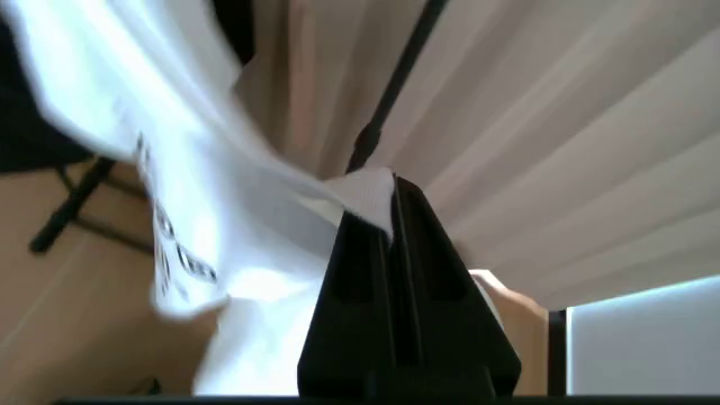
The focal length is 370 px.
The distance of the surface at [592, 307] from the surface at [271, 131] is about 1.276 m.
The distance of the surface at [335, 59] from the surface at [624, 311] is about 1.207 m.
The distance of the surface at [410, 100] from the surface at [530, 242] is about 0.629 m.
